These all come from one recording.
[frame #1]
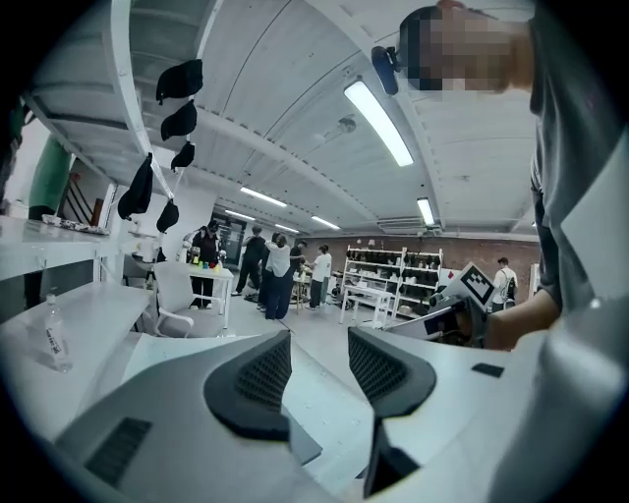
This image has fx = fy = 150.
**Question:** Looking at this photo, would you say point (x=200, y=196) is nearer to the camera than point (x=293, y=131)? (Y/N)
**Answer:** N

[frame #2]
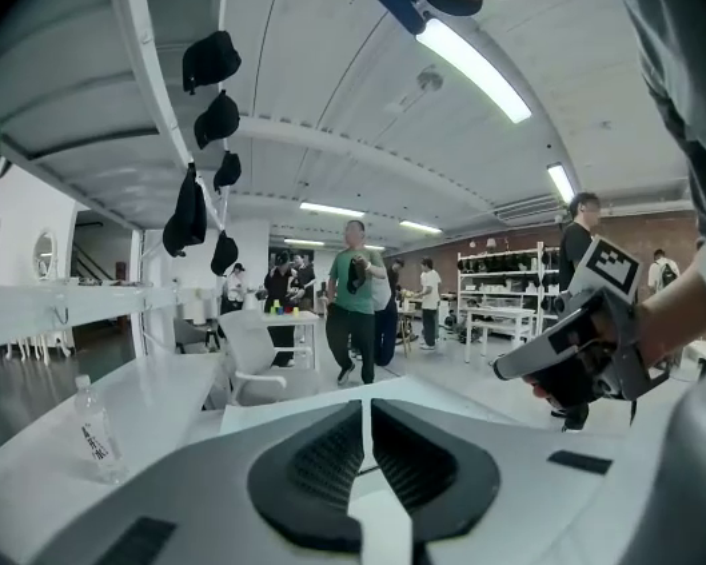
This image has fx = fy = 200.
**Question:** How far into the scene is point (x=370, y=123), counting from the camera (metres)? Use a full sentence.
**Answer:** The estimated depth of point (x=370, y=123) from the camera is 2.03m.

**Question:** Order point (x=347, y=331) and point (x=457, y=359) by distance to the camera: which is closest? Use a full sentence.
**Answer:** Of point (x=347, y=331) and point (x=457, y=359), the lower depth value goes to point (x=347, y=331).

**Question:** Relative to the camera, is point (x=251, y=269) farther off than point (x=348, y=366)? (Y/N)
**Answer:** Y

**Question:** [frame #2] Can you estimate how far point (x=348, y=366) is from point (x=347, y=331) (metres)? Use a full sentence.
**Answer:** A string stretched from point (x=347, y=331) to point (x=348, y=366) would measure 0.40m.

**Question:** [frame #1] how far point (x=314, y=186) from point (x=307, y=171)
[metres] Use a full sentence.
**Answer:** Point (x=307, y=171) lies at a distance from point (x=314, y=186) of about 0.76m.

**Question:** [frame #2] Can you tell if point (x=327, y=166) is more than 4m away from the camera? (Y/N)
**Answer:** N

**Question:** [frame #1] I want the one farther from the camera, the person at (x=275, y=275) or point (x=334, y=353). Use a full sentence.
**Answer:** Between the person at (x=275, y=275) and point (x=334, y=353), the one lying at greater depth is the person at (x=275, y=275).

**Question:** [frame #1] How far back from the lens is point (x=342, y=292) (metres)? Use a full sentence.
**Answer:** Measured from the camera, point (x=342, y=292) is 5.00m away.

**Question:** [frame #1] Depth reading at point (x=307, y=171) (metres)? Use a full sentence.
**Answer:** Seen from the camera, point (x=307, y=171) lies at a depth of 2.60m.

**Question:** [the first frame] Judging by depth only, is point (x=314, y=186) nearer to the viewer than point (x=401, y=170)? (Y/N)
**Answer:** N

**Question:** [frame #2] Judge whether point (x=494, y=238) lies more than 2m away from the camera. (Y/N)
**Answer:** Y

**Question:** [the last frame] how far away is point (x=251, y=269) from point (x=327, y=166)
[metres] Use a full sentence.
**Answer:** distance from point (x=327, y=166) to point (x=251, y=269) is roughly 3.30m

